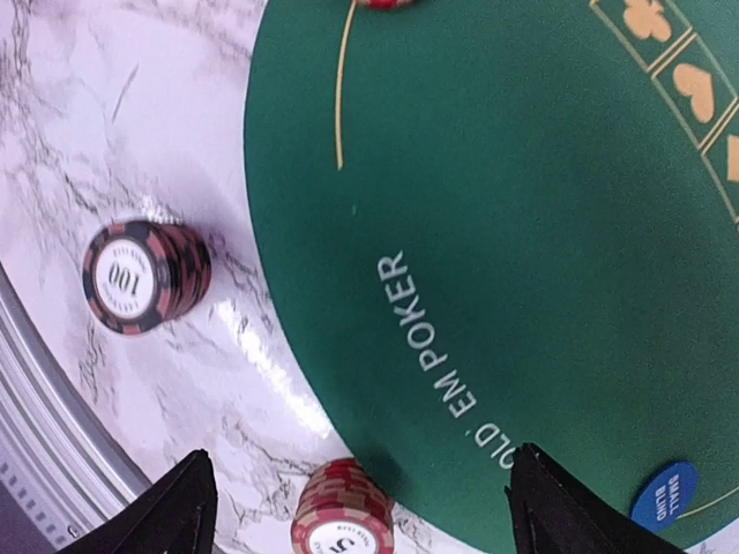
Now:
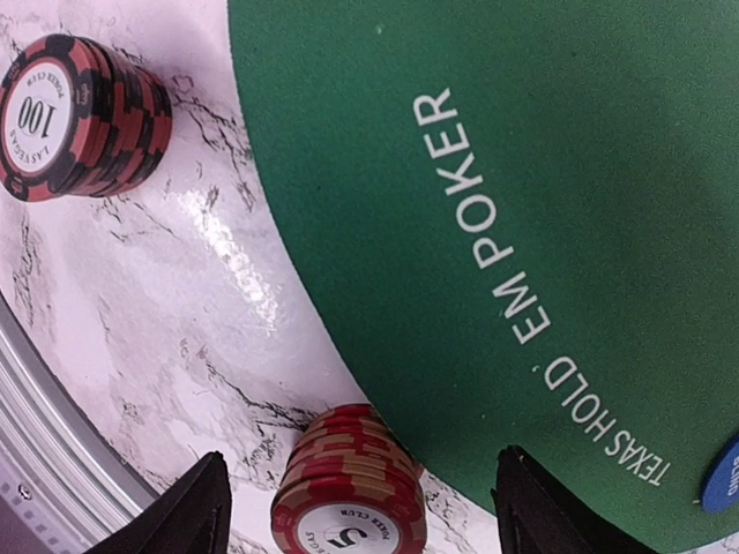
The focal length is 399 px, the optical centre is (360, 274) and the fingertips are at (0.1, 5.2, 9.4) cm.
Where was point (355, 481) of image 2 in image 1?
[345, 507]
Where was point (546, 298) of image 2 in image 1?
[473, 385]
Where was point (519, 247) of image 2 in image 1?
[451, 355]
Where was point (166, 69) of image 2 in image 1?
[204, 227]
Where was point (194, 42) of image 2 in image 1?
[223, 208]
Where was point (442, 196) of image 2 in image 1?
[398, 325]
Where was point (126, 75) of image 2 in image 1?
[184, 250]
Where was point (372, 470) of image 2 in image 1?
[356, 500]
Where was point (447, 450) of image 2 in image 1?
[409, 488]
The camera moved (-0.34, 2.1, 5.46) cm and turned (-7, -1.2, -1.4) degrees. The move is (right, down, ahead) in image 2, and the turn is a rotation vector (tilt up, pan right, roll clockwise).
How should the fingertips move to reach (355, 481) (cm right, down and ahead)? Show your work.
Same point in image 1: (345, 507)
Lens distortion: too large to triangulate
Depth by eye ≈ 8.1 cm
Right of the camera ≈ -0.1 cm
Down from the camera ≈ 4.6 cm
From the fingertips = (right, down, depth) - fingertips = (-0.1, 4.6, 8.1) - (0.1, 5.2, 9.4) = (-0.2, -0.6, -1.3) cm
Between the fingers? maybe
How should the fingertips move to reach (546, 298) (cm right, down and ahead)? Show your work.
Same point in image 1: (473, 385)
Lens distortion: too large to triangulate
Depth by eye ≈ 10.1 cm
Right of the camera ≈ 5.1 cm
Down from the camera ≈ 0.7 cm
From the fingertips = (right, down, depth) - fingertips = (5.1, 0.7, 10.1) - (0.1, 5.2, 9.4) = (5.0, -4.5, 0.7) cm
Between the fingers? no
